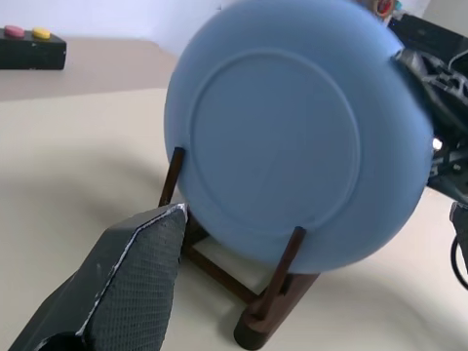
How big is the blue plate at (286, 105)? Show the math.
True span: about 17.7 cm
Edges: (247, 0), (345, 264)
Span in pixels = sqrt((345 - 247)^2 + (264 - 0)^2) = 282 px
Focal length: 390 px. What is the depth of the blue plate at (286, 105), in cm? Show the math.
Distance = focal length * true span / span in pixels = 390 * 17.7 / 282 = 24.5 cm
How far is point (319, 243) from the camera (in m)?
0.25
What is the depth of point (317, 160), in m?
0.23
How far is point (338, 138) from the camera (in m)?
0.22
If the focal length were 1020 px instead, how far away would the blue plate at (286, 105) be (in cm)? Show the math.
Distance = focal length * true span / span in pixels = 1020 * 17.7 / 282 = 64.0 cm
